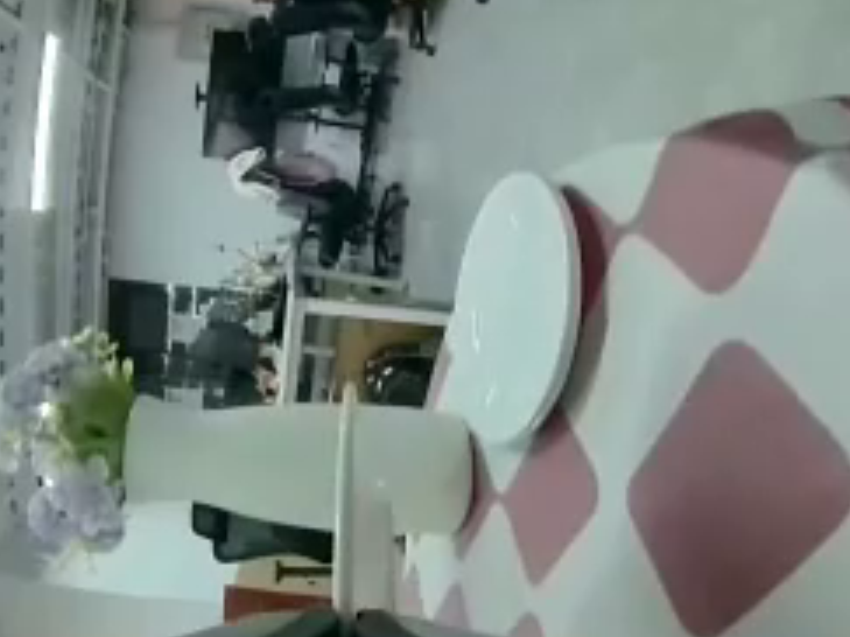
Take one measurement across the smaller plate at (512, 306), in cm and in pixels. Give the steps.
True size ≈ 15.2 cm
Edges: (487, 453), (545, 179)
Apparent size = √((545 - 487)² + (453 - 179)²) = 280 px
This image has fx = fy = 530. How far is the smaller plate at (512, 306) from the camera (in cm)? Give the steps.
Depth = focal length · true size / apparent size = 530 · 15.2 / 280 = 28.8 cm
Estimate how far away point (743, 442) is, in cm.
13.6
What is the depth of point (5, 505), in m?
3.78
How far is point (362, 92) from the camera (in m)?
4.34
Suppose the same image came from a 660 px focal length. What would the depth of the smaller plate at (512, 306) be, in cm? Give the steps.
Depth = focal length · true size / apparent size = 660 · 15.2 / 280 = 35.8 cm
